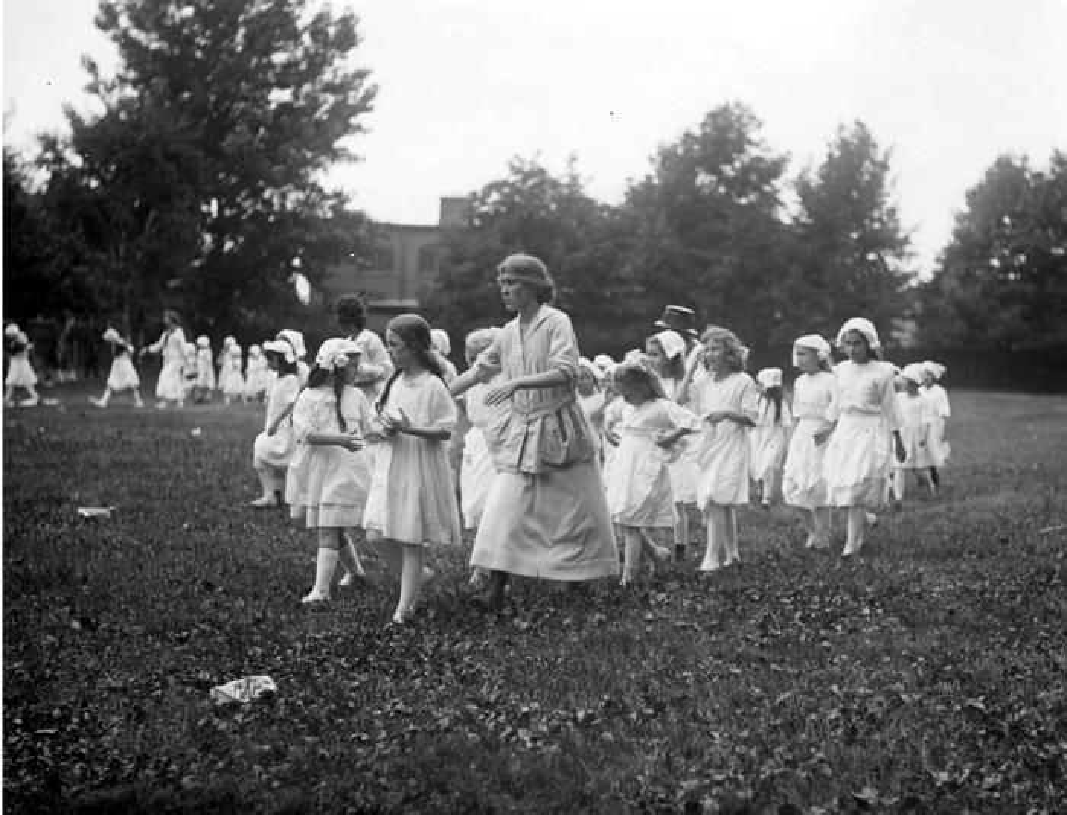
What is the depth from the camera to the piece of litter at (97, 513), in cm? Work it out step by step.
Opposite edges: (77, 513), (112, 513)
True span parallel to the image plane ≈ 37.4 cm
Apparent span = 112 - 77 = 35 px
Focal length ≈ 1230 px
Distance = focal length * true span / apparent span = 1230 * 37.4 / 35 = 1314.3 cm
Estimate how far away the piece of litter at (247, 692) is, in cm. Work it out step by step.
Opposite edges: (211, 699), (276, 683)
True span parallel to the image plane ≈ 35.1 cm
Apparent span = sqrt((276 - 211)^2 + (699 - 683)^2) = 67 px
Distance = focal length * true span / apparent span = 1230 * 35.1 / 67 = 644.4 cm
